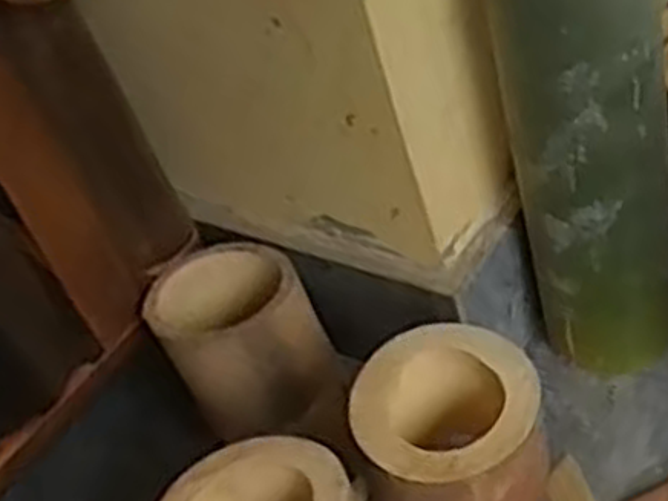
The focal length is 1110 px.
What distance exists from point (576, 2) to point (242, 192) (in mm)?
278

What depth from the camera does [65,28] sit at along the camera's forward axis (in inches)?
24.88

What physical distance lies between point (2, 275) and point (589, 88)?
0.317 metres

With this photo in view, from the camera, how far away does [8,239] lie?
638mm

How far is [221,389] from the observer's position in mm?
677

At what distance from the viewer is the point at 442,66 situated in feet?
2.036

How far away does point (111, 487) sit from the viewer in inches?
29.09

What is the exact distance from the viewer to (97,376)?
2.288 ft

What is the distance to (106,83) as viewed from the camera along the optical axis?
663 mm

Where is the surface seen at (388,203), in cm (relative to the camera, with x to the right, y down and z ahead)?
(3.3, -2.7, 65.8)

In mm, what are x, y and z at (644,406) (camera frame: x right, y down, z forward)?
(195, 99, 681)

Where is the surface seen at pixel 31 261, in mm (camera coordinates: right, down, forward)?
(-151, 7, 648)

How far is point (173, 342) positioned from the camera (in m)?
0.666

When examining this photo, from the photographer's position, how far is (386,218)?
2.197 ft

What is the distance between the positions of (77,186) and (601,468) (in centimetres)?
33.4
